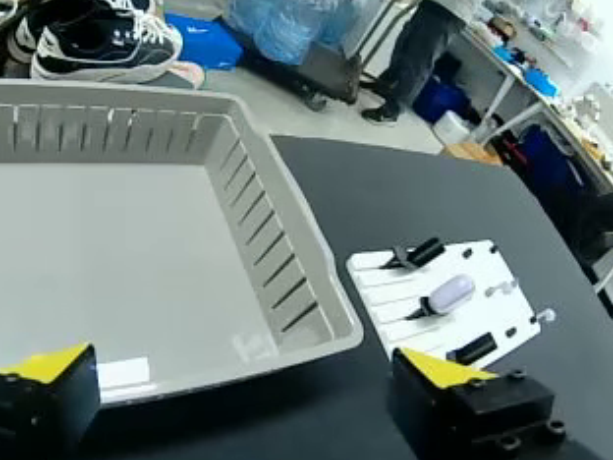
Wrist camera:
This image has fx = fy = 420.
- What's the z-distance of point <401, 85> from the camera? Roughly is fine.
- Roughly 226 cm.
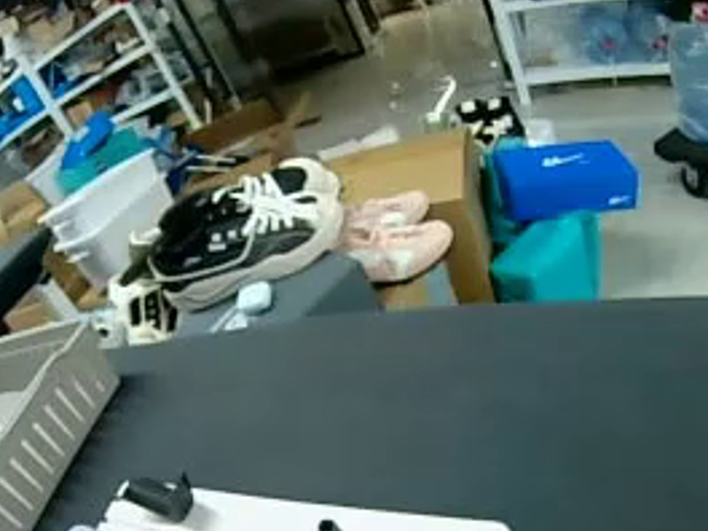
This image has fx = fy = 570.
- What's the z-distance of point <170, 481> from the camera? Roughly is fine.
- Roughly 39 cm.
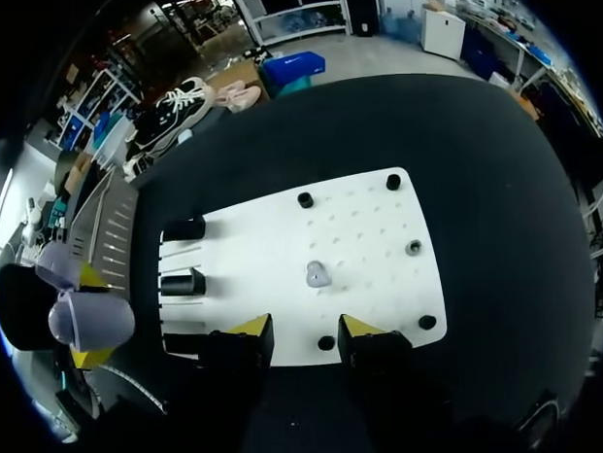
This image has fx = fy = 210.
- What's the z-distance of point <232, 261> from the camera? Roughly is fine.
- Roughly 19 cm.
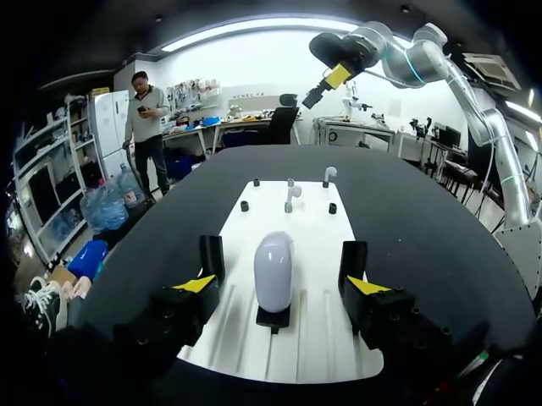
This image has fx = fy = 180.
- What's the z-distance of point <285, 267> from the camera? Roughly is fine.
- Roughly 10 cm.
